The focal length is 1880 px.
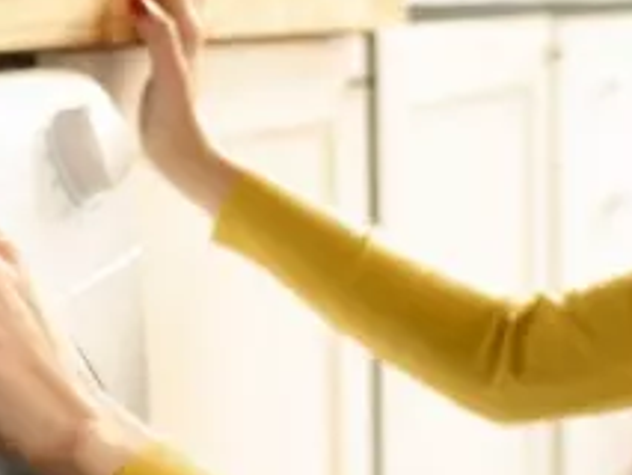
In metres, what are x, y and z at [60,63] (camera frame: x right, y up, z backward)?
(-0.16, 0.11, -1.23)

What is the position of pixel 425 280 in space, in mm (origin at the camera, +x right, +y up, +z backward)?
(83, -33, -1425)

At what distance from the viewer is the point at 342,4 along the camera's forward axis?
158 centimetres

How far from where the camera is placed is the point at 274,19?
147 cm

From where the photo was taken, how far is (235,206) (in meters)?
1.39

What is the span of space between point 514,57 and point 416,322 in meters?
0.87

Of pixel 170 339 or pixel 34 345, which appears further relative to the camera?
pixel 170 339

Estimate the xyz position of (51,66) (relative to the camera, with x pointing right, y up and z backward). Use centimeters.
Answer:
(-17, 11, -121)

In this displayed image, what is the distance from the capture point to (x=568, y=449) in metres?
2.55

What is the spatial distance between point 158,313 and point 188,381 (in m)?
0.07

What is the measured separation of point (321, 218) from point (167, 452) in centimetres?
47

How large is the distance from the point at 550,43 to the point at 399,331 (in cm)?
103

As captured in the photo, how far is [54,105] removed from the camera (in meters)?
1.10

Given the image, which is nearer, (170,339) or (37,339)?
(37,339)

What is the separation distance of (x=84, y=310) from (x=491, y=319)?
418 mm

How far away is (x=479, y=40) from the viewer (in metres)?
2.07

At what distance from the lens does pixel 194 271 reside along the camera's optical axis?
1.40m

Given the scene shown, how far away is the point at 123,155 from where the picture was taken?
3.73 feet

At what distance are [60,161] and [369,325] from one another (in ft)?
1.32

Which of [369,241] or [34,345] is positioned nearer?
[34,345]

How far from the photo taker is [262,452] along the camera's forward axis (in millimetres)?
1536
